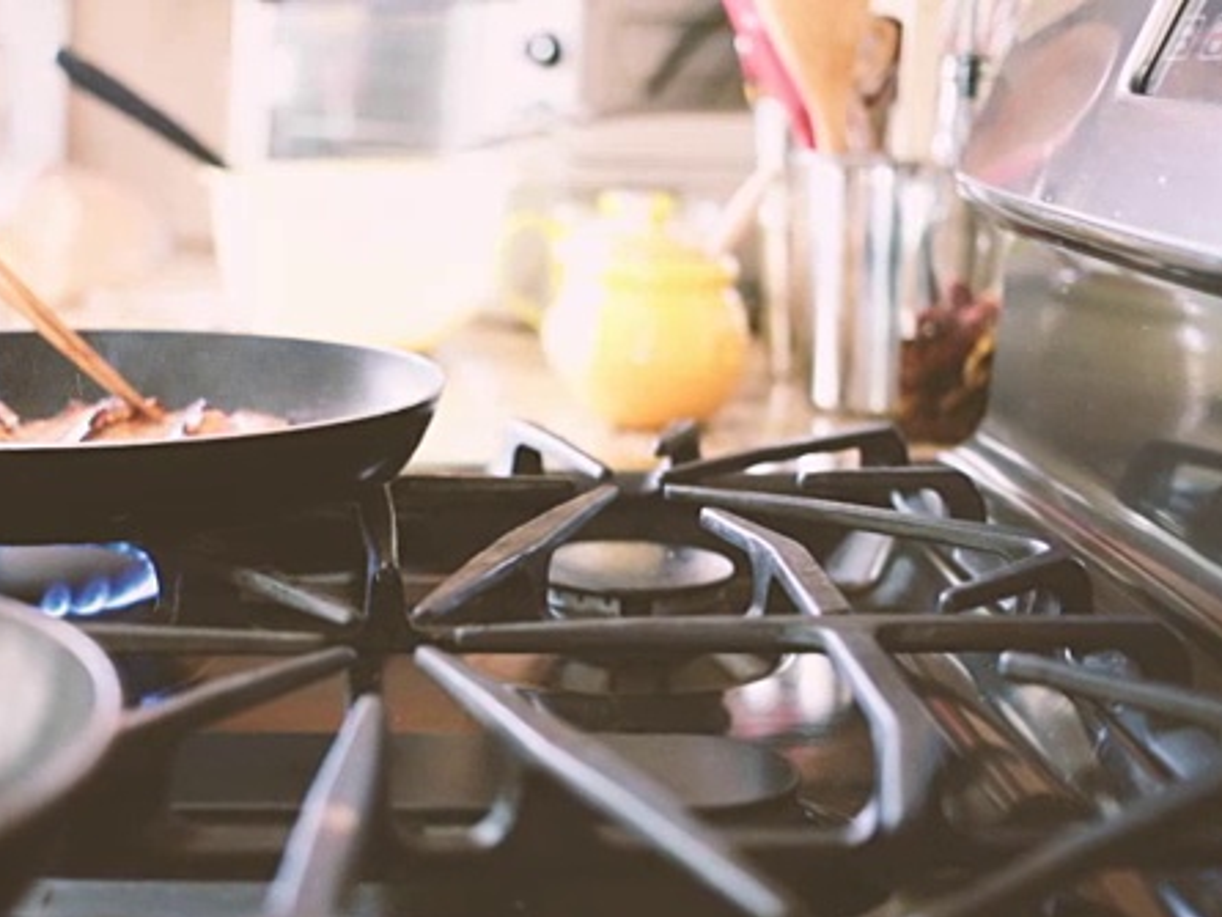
[INFO] the burner cap at (635, 577) tip-to-tip length: 0.07 m
[INFO] the yellow ceramic jar at (646, 319) grasp width: 0.12 m
[INFO] the utensil holder at (891, 292) span across: 0.12 m
